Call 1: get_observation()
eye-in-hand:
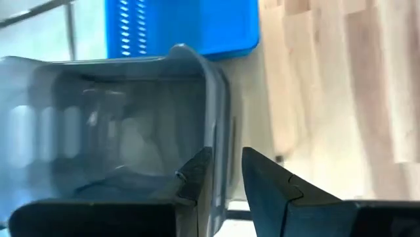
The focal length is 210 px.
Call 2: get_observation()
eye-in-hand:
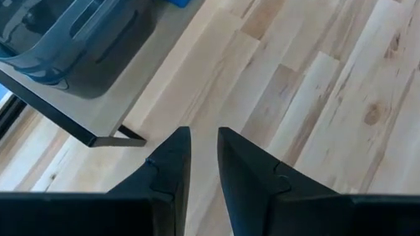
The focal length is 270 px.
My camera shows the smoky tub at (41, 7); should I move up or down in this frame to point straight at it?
up
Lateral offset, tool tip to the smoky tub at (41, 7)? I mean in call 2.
left by 177 mm
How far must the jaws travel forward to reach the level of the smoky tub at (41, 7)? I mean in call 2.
231 mm
